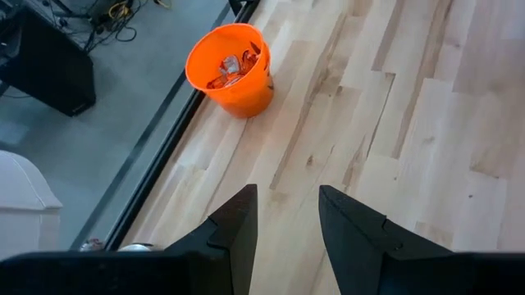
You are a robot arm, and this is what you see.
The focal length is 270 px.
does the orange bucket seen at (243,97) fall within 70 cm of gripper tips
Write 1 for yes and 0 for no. 1
